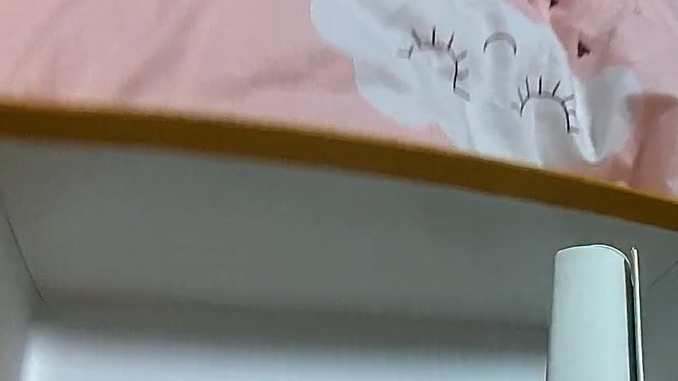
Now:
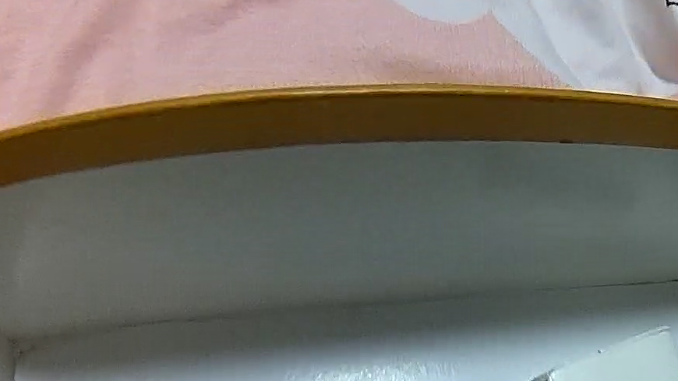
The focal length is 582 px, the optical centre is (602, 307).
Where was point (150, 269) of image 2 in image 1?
[192, 248]
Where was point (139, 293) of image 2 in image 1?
[172, 268]
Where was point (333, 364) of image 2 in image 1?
[302, 355]
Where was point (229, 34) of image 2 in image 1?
[248, 104]
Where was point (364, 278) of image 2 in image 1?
[337, 290]
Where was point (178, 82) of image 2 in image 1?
hidden
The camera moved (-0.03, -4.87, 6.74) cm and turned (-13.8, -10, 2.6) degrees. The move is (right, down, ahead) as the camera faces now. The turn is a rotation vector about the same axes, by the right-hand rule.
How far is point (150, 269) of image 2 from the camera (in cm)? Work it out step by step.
Match in image 1: (192, 248)
Lens distortion: too large to triangulate
Depth ≈ 11.8 cm
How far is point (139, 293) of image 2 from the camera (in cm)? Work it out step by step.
Match in image 1: (172, 268)
Lens distortion: too large to triangulate
Depth ≈ 12.6 cm
